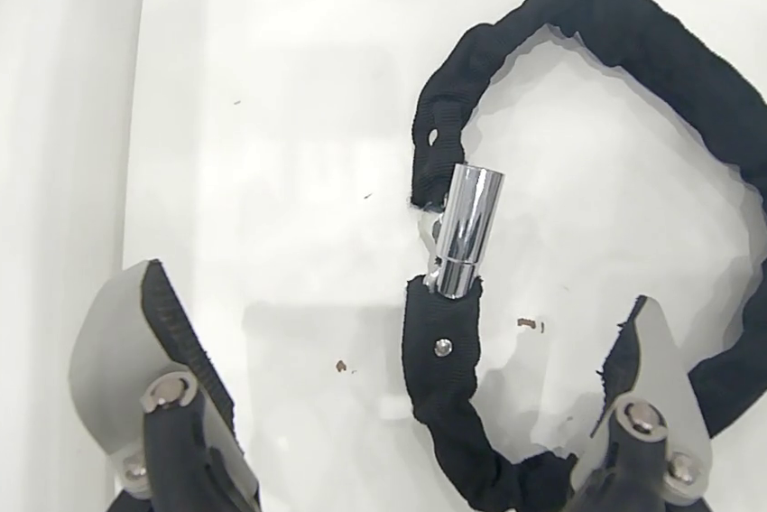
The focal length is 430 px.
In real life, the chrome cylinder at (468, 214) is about 4.8 cm long.
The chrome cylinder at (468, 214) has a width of 2.0 cm.
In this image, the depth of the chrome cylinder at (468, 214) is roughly 15.4 cm.
